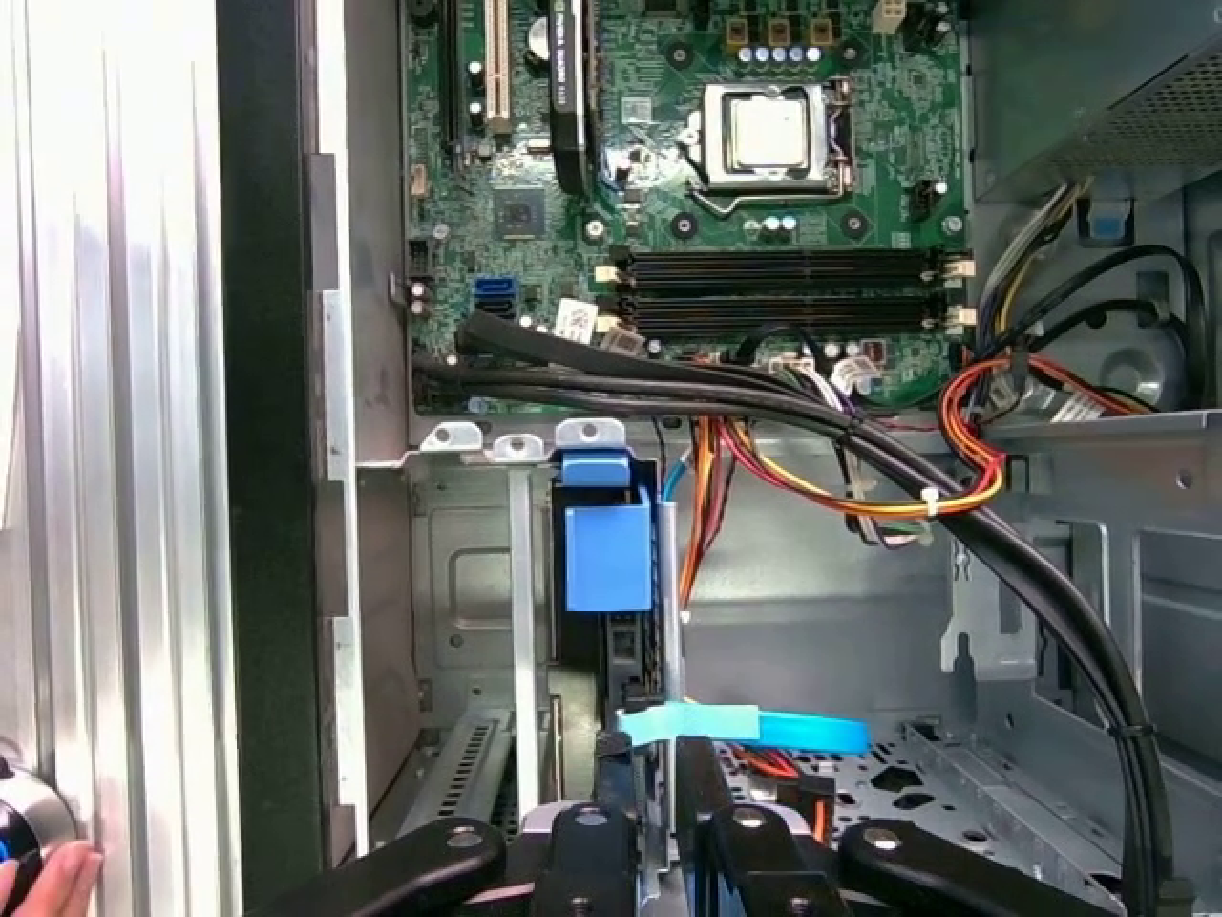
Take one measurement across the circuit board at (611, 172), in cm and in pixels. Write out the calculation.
True span ≈ 24.4 cm
Edge pixels: (405, 178), (961, 163)
Apparent span = sqrt((961 - 405)^2 + (178 - 163)^2) = 556 px
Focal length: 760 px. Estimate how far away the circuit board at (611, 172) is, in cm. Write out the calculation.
Distance from the camera = focal length * true span / apparent span = 760 * 24.4 / 556 = 33.4 cm
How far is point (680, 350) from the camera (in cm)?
32.3
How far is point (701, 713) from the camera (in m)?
0.181
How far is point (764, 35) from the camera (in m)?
0.327
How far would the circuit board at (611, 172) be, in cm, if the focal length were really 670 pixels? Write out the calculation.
Distance from the camera = focal length * true span / apparent span = 670 * 24.4 / 556 = 29.4 cm
